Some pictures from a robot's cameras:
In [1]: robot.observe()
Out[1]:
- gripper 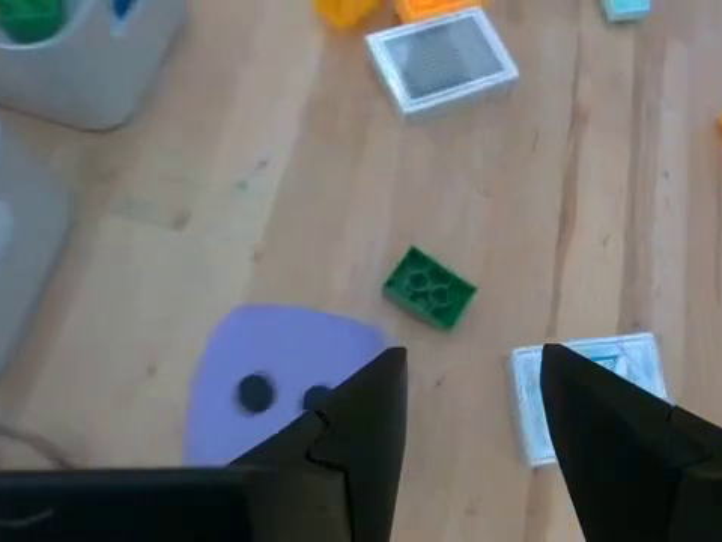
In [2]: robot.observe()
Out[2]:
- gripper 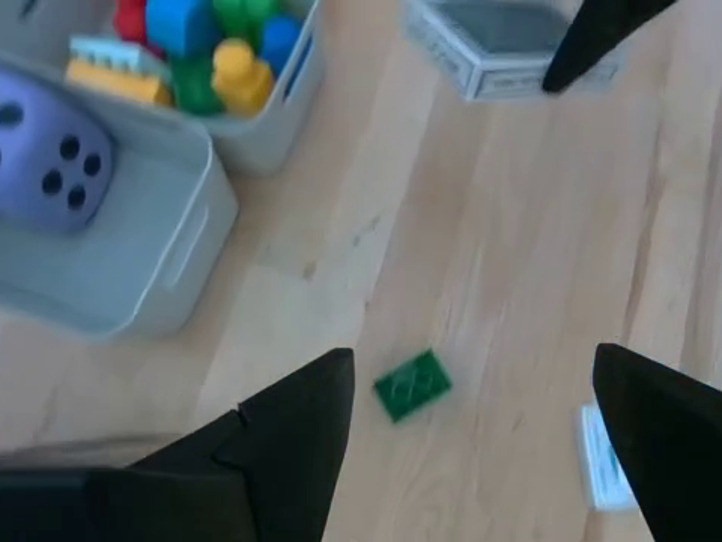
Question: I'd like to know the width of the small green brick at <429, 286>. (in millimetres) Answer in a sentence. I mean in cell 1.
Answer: From the image, the width of the small green brick at <429, 286> is estimated at 47 millimeters.

